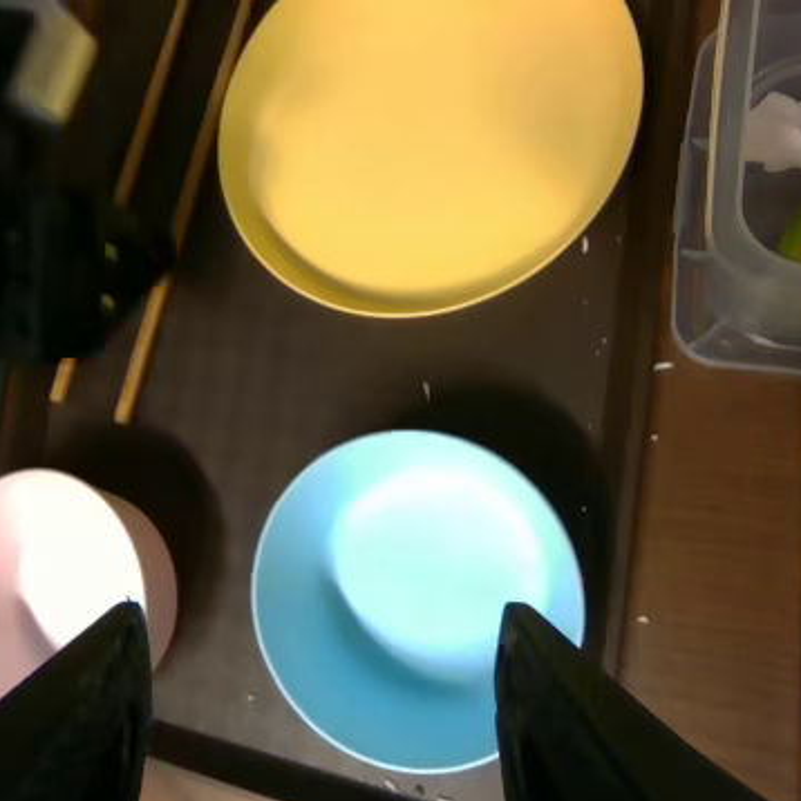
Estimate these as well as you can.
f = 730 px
displacement to the round pale-yellow plate near (432, 115), fingertip origin, gripper axes
A. 52 millimetres to the left, 52 millimetres down and 280 millimetres forward
B. 52 millimetres to the left, 52 millimetres up and 280 millimetres forward
C. 52 millimetres to the right, 52 millimetres up and 280 millimetres forward
D. 52 millimetres to the right, 52 millimetres down and 280 millimetres forward
C
to reach the blue bowl near (412, 538) do the jaws go right?
A. No
B. Yes
B
Given the gripper's current pointing direction, how far ahead of the fingertips is the blue bowl near (412, 538)?
A. 84 millimetres
B. 184 millimetres
B
